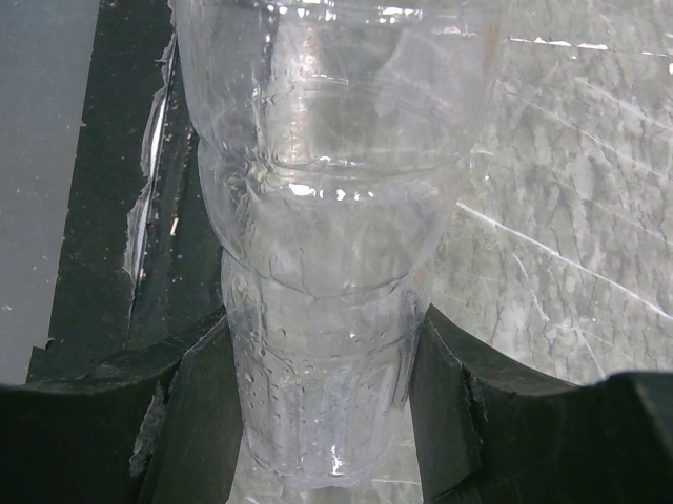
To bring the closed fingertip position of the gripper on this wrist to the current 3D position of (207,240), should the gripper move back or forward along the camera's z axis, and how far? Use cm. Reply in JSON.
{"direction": "forward", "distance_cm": 11.5}

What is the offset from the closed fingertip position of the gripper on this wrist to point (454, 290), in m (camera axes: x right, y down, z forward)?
(0.074, 0.007, 0.107)

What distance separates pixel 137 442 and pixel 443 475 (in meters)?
0.060

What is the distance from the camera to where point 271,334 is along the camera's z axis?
0.377ft

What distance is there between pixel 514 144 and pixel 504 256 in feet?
0.235

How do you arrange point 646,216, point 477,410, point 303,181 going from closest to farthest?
1. point 477,410
2. point 303,181
3. point 646,216

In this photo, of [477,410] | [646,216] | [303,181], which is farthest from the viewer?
[646,216]

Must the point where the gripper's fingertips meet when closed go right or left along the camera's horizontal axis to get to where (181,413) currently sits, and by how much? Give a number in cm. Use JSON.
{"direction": "left", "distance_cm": 2.6}

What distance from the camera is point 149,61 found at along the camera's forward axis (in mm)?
269

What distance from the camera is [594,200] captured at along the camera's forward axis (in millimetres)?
256

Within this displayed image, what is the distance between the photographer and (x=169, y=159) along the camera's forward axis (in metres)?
0.267

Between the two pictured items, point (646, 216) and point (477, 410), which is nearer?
point (477, 410)

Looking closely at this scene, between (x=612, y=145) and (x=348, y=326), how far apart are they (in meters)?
0.237

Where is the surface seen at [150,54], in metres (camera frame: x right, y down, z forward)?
(-0.127, -0.129, 0.269)

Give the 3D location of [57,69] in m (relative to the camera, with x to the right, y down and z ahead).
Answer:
(-0.191, -0.120, 0.272)

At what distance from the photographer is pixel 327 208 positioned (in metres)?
0.101

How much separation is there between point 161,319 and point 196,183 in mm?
90

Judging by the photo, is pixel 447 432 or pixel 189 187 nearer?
pixel 447 432

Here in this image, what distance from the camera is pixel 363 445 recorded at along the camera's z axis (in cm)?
13.8

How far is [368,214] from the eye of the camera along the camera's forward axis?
10.4 cm

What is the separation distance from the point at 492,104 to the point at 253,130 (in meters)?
0.211

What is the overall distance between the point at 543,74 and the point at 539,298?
0.143 m

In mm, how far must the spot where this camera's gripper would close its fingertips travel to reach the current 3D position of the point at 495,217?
153

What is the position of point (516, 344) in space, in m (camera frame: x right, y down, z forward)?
(0.106, 0.058, 0.253)

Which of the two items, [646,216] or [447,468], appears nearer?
[447,468]

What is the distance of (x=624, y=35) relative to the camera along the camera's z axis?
26.1cm

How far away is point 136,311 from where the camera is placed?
0.857 ft
